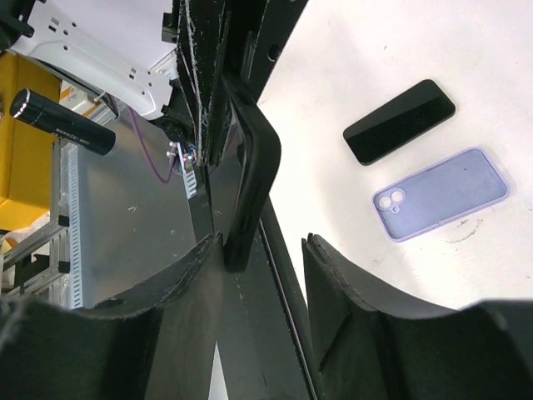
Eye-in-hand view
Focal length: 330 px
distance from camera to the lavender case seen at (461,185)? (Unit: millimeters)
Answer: Depth: 405 millimeters.
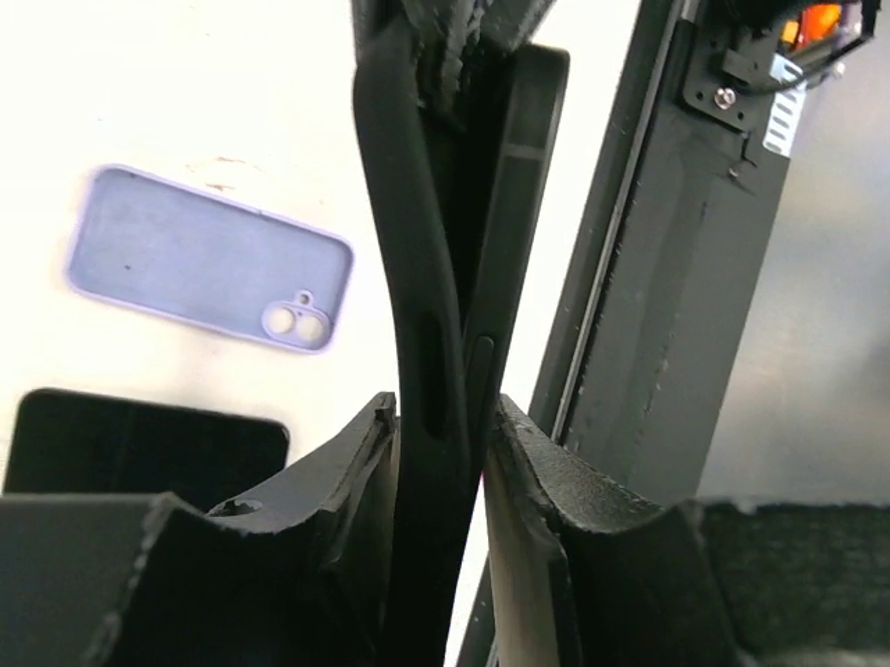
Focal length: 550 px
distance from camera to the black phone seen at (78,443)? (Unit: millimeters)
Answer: Depth: 301 millimeters.
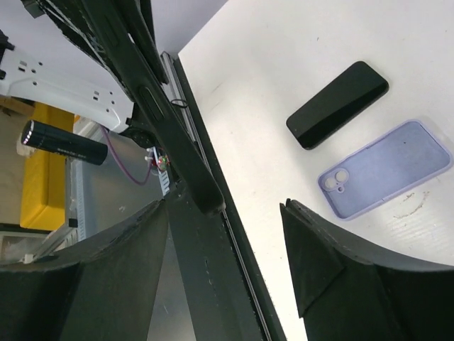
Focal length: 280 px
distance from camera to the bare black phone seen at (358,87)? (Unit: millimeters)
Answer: Depth: 398 millimeters.
